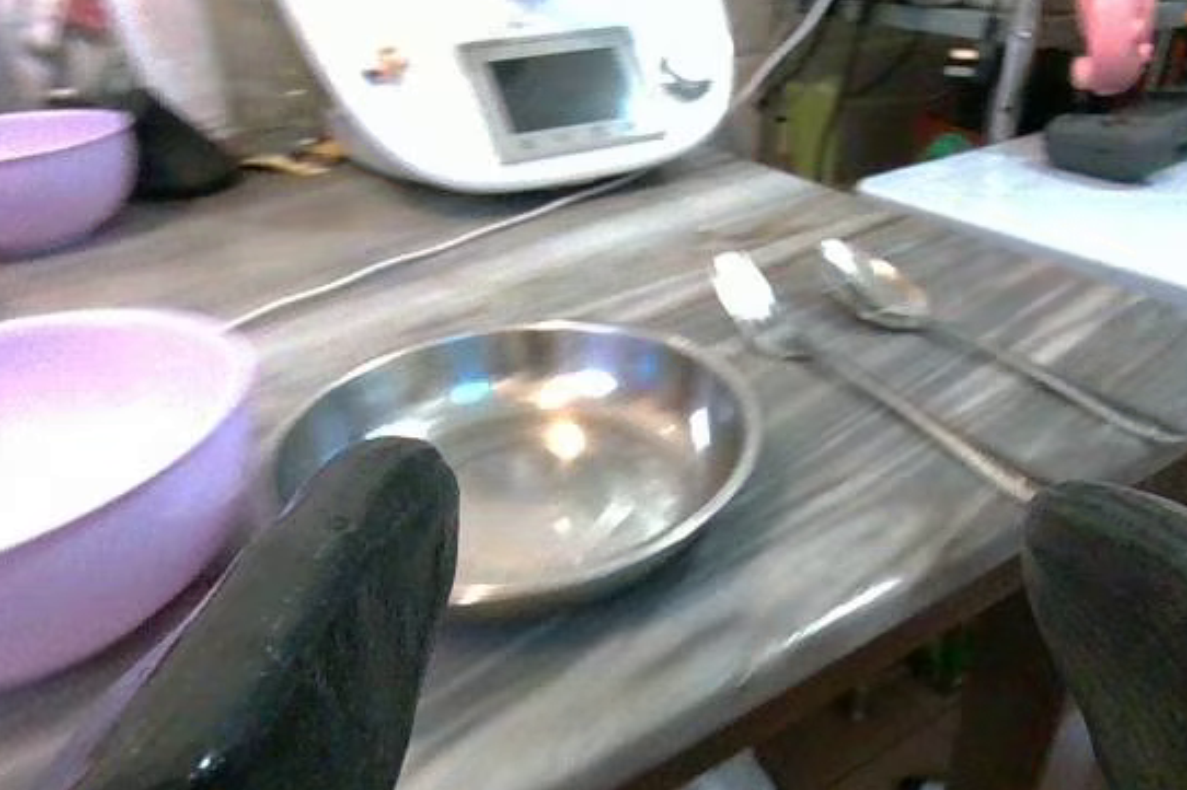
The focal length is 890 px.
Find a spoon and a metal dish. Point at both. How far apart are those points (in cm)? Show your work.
Spoon: at (879, 294), depth ≈ 43.2 cm
Metal dish: at (596, 443), depth ≈ 32.7 cm
Difference across the image ≈ 14.5 cm
Depth difference = 43.2 − 32.7 = 10.5 cm
Distance = √(difference across the image² + depth difference²) = √(14.5² + 10.5²) = 17.9 cm
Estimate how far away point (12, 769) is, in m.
0.224
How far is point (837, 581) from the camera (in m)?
0.282
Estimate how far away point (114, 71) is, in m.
0.625
